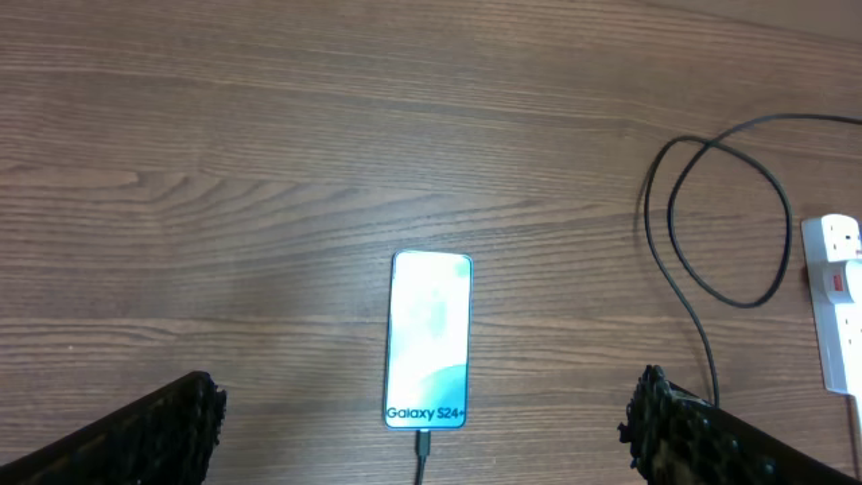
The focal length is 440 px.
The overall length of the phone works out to 16 centimetres.
